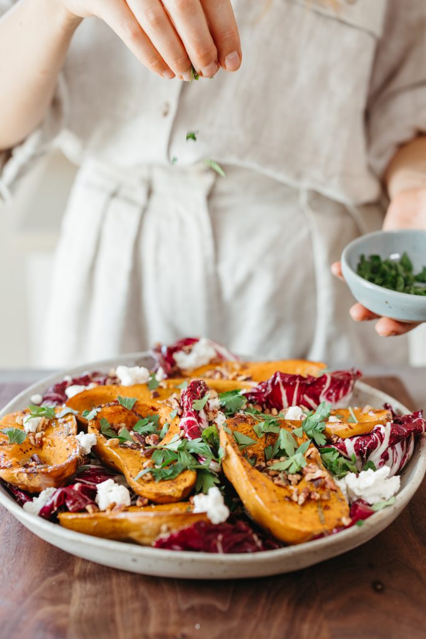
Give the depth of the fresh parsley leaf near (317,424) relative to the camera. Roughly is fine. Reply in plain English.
The fresh parsley leaf near (317,424) is at a depth of 0.75m.

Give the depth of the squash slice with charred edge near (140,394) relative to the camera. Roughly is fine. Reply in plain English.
The squash slice with charred edge near (140,394) is at a depth of 0.82m.

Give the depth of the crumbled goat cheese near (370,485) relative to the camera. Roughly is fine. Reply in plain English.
The crumbled goat cheese near (370,485) is at a depth of 0.69m.

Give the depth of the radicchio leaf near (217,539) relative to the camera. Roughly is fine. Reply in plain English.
The radicchio leaf near (217,539) is at a depth of 0.65m.

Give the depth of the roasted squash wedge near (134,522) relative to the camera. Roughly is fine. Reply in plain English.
The roasted squash wedge near (134,522) is at a depth of 0.66m.

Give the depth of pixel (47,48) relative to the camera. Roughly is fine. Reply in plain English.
Pixel (47,48) is at a depth of 0.89m.

